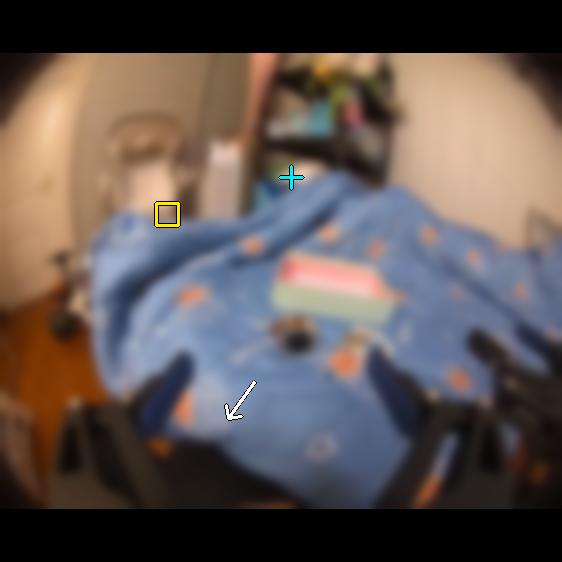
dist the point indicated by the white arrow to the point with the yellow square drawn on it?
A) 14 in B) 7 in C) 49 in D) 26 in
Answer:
C
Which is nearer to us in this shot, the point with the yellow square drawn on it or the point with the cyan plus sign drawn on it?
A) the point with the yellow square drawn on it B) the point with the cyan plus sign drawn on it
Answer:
B
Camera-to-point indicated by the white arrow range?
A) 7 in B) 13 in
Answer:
A
